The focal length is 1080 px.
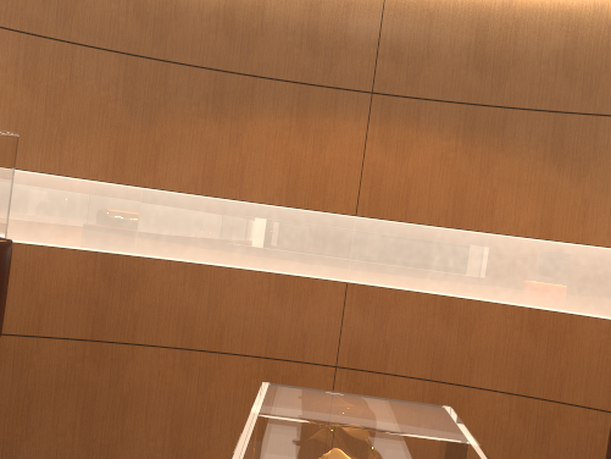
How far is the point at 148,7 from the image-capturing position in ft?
20.6

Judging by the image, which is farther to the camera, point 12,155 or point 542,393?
point 542,393

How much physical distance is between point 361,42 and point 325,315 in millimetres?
1658

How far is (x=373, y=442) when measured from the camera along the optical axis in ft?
8.53

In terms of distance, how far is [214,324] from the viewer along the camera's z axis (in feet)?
21.2

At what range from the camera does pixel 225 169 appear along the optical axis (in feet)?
21.2

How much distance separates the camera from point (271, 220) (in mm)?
6509

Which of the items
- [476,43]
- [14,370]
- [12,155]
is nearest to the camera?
[12,155]

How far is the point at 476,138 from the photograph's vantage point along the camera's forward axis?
6.44 metres

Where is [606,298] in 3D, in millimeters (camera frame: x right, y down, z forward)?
(1708, 392, 6117)

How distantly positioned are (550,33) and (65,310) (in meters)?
3.23

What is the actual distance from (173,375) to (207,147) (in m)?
1.37

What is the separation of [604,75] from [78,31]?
2993mm

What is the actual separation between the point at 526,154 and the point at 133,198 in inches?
90.9

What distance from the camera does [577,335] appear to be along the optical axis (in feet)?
20.3

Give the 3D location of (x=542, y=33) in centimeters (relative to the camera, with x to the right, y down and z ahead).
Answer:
(138, -114, 636)

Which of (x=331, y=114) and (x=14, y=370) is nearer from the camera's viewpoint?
(x=14, y=370)

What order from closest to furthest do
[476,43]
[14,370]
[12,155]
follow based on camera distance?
[12,155] → [14,370] → [476,43]

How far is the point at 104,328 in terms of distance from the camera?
20.6 feet

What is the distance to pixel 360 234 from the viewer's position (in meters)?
6.53

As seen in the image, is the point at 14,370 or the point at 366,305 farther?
the point at 366,305

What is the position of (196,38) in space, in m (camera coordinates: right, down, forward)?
(-0.64, -1.12, 6.39)

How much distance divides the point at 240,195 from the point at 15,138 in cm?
168
